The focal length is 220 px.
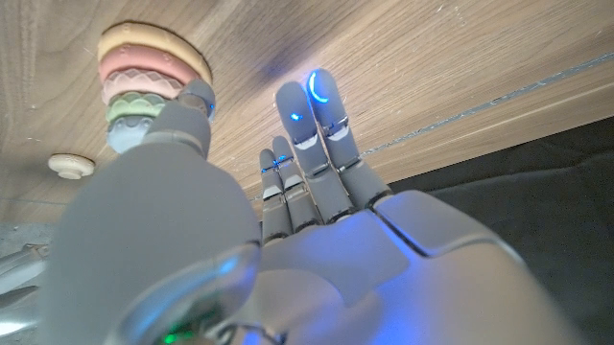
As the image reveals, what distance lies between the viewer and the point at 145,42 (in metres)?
0.17

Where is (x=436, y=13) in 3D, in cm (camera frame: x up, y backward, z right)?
(13.9, -19.8, 12.3)

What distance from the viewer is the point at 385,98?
11.66 inches

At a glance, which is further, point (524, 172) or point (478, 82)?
point (524, 172)

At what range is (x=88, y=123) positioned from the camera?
27.3cm

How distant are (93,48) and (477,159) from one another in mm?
724

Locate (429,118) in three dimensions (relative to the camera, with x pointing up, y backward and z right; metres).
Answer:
(0.091, -0.357, 0.211)

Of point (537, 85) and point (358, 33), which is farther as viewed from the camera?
point (537, 85)

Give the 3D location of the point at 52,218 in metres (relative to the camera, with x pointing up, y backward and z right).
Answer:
(-0.098, -0.568, -0.661)

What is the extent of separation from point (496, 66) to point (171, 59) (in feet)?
1.19

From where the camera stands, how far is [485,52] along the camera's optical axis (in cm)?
24.5

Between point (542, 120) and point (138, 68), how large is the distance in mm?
635

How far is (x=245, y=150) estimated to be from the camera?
0.38m

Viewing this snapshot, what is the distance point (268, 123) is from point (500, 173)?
0.56 m

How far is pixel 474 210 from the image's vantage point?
0.52 meters

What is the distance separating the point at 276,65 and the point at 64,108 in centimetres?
25.1

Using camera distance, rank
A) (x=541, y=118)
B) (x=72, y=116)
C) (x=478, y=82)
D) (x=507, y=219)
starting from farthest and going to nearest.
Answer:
1. (x=507, y=219)
2. (x=541, y=118)
3. (x=478, y=82)
4. (x=72, y=116)

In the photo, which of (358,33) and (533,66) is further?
(533,66)

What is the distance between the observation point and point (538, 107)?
366 millimetres

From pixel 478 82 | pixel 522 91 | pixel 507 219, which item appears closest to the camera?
pixel 478 82

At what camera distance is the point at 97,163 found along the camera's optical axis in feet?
1.18

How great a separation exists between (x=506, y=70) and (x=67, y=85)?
508 millimetres

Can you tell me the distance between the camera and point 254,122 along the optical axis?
1.024 feet
